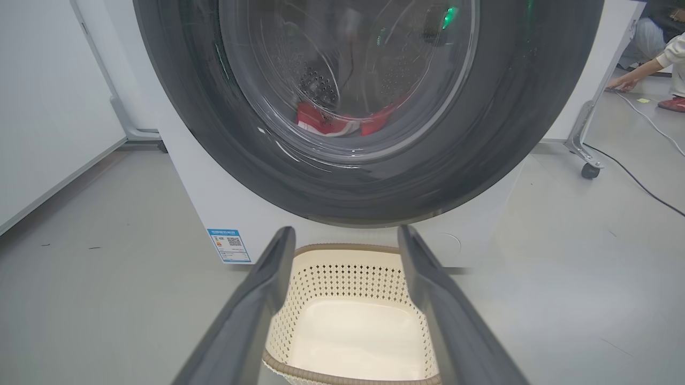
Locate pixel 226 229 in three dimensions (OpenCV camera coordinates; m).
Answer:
(-0.244, 0.044, 0.541)

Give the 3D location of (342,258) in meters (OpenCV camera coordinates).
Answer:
(-0.003, 0.096, 0.508)

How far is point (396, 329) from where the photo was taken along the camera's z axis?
515 millimetres

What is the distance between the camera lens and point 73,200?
34.55 inches

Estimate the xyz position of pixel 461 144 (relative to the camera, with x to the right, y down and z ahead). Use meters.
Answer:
(0.163, -0.089, 0.364)

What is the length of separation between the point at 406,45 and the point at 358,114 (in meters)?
0.124

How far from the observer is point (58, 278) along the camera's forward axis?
622mm

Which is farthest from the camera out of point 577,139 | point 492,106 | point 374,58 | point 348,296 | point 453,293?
point 577,139

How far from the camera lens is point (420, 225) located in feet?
1.650

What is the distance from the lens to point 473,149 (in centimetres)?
36.0

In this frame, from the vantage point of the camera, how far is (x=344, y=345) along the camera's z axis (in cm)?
49.2

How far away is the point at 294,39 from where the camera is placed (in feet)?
1.275

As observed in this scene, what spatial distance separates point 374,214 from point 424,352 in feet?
0.904

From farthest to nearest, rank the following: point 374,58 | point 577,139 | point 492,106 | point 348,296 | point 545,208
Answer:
1. point 577,139
2. point 545,208
3. point 348,296
4. point 374,58
5. point 492,106

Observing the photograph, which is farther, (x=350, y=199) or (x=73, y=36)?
(x=73, y=36)

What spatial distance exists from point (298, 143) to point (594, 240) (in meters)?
0.844

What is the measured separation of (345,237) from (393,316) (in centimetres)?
18.7

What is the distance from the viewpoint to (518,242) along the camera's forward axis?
70.3 centimetres

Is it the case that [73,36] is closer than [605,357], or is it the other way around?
[605,357]

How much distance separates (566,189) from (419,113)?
83.9cm

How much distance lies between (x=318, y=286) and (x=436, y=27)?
484 mm

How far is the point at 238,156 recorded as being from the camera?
395 millimetres

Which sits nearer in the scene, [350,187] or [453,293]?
[453,293]
